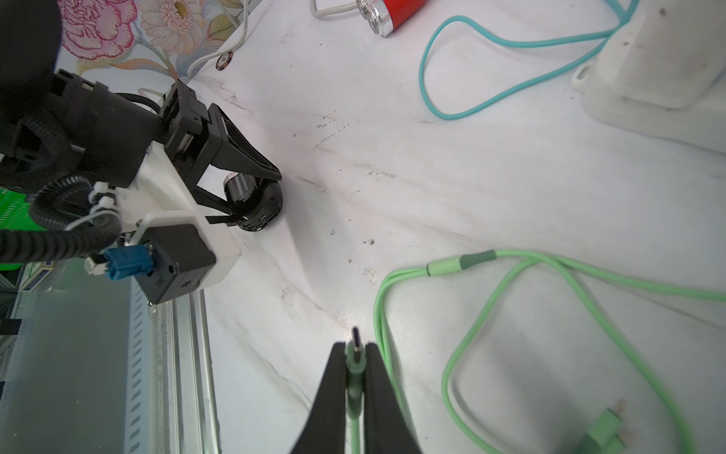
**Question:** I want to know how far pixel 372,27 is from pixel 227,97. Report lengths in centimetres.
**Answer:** 25.7

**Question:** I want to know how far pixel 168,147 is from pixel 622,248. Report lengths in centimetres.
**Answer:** 27.2

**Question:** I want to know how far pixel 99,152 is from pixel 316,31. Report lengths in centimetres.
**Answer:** 29.3

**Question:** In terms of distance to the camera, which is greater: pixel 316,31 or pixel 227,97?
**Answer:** pixel 227,97

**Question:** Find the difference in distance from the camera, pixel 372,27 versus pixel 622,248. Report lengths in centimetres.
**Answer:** 13.8

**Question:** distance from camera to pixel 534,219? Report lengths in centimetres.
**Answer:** 15.7

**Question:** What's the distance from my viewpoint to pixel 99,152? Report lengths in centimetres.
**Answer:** 14.8

